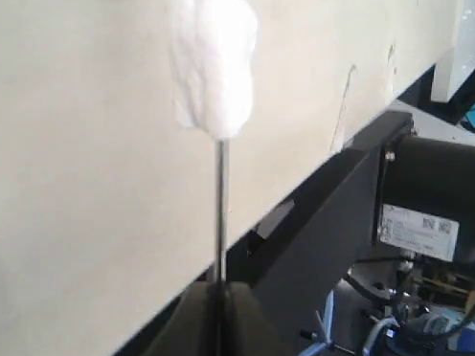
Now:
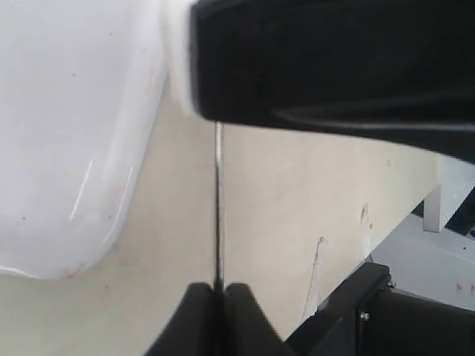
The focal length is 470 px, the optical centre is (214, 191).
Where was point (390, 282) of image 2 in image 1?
[413, 129]
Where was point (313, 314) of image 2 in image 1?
[339, 151]
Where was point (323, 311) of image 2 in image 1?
[348, 148]
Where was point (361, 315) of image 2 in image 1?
[386, 155]
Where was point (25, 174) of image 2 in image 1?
out of view
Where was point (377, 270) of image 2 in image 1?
[400, 116]
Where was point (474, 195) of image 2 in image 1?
[471, 81]
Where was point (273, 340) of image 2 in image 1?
on the gripper
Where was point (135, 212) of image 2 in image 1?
out of view
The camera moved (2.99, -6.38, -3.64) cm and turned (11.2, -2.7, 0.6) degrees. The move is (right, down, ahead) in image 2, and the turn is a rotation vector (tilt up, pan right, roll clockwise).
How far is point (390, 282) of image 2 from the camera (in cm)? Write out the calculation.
In image 1: (413, 129)
Lens distortion: small
Corrected for the turn = (413, 129) rotated by (-11.2, 2.7, -0.6) degrees = (438, 219)
Shift in y = 219 − 282 = -63 px
Pixels from centre = 219 − 191 = 28 px
Depth = (focal length × move down − pixels from centre × move ahead) / shift = (470 × (-6.38) − 28 × (-3.64)) / (-63) = (-2998.6 − (-101.92)) / (-63) = -2896.68 / (-63) = 46.0 cm
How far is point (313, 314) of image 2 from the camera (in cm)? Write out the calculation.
In image 1: (339, 151)
Lens distortion: small
Corrected for the turn = (339, 151) rotated by (-11.2, 2.7, -0.6) degrees = (363, 242)
Shift in y = 242 − 314 = -72 px
Pixels from centre = 242 − 191 = 51 px
Depth = (focal length × move down − pixels from centre × move ahead) / shift = (470 × (-6.38) − 51 × (-3.64)) / (-72) = (-2998.6 − (-185.64)) / (-72) = -2812.96 / (-72) = 39.1 cm
